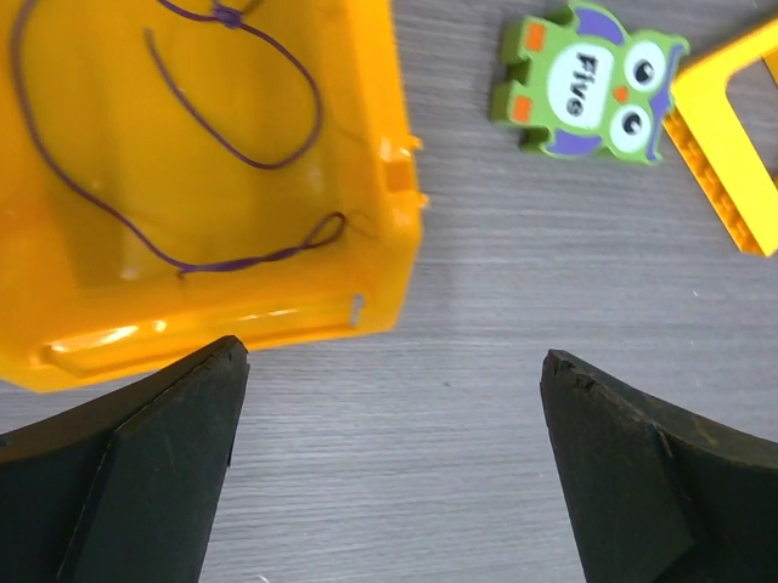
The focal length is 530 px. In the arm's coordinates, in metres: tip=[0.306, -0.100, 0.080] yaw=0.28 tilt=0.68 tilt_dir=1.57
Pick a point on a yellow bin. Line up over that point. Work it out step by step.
Yellow bin: pixel (89, 321)
Spot straight below the gripper: (371, 325)
Offset right in the picture ≈ -0.090 m
Offset up in the picture ≈ 0.004 m
Picture right, in the arm's axes = (cos(yaw), sin(yaw)) = (cos(0.28), sin(0.28)) = (0.961, 0.276)
Picture up, in the arm's axes = (-sin(yaw), cos(yaw)) = (-0.276, 0.961)
Move = offset right × picture right + offset up × picture up = -0.090 × (0.961, 0.276) + 0.004 × (-0.276, 0.961) = (-0.088, -0.021) m
New position = tip + move = (0.306, -0.100) + (-0.088, -0.021) = (0.218, -0.121) m
Distance to move = √((-0.088)² + (-0.021)²) = 0.090 m
Lined up to begin with (within 0.02 m)? 0.090 ≥ 0.02, so no
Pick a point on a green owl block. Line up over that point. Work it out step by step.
Green owl block: pixel (582, 91)
Spot straight below the gripper: (371, 325)
Offset right in the picture ≈ 0.083 m
Offset up in the picture ≈ 0.081 m
Picture right, in the arm's axes = (cos(yaw), sin(yaw)) = (cos(0.28), sin(0.28)) = (0.961, 0.276)
Picture up, in the arm's axes = (-sin(yaw), cos(yaw)) = (-0.276, 0.961)
Move = offset right × picture right + offset up × picture up = 0.083 × (0.961, 0.276) + 0.081 × (-0.276, 0.961) = (0.057, 0.101) m
New position = tip + move = (0.306, -0.100) + (0.057, 0.101) = (0.363, 0.001) m
Distance to move = √(0.057² + 0.101²) = 0.116 m
Lined up to begin with (within 0.02 m)? 0.116 ≥ 0.02, so no
